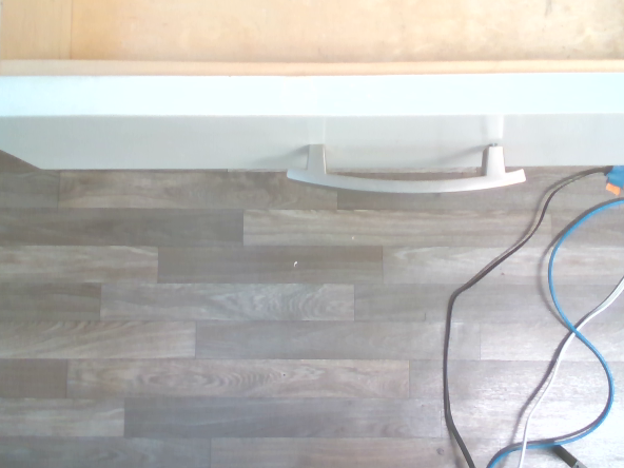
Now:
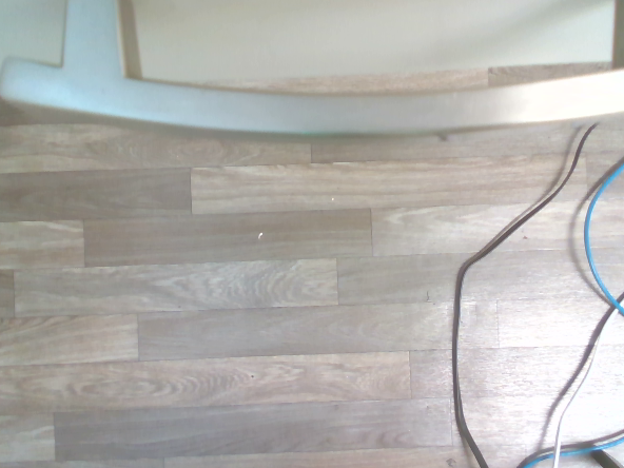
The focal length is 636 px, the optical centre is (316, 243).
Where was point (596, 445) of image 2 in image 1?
[556, 441]
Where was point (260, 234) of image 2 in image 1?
[295, 263]
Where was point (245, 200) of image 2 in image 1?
[284, 236]
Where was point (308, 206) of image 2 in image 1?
[333, 242]
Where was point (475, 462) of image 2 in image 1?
[460, 451]
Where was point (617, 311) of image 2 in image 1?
[574, 335]
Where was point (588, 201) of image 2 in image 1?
[552, 248]
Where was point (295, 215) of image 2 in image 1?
[323, 249]
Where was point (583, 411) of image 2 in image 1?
[546, 414]
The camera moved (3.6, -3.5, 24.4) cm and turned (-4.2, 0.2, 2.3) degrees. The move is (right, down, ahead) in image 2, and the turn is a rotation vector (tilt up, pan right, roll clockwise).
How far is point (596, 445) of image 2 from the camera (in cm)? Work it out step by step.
In image 1: (556, 441)
Lens distortion: small
With the camera's turn undone = (556, 441) rotated by (4.2, -0.2, -2.3) degrees = (556, 381)
Disparity in y = 381 - 445 = -64 px
Pixels from centre = 381 - 243 = 138 px
Depth = (focal length · move down - pixels from centre · move ahead) / disparity = (636 · (-3.5) - 138 · 24.4) / (-64) = (-2226 - 3367.2) / (-64) = -5593.2 / (-64) = 87.4 cm
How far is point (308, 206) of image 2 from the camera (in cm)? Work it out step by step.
In image 1: (333, 242)
Lens distortion: small
With the camera's turn undone = (333, 242) rotated by (4.2, -0.2, -2.3) degrees = (330, 195)
Disparity in x = 330 - 308 = 22 px
Pixels from centre = 330 - 316 = 14 px
Depth = (focal length · move right - pixels from centre · move ahead) / disparity = (636 · 3.6 - 14 · 24.4) / 22 = (2289.6 - 341.6) / 22 = 1948 / 22 = 88.5 cm
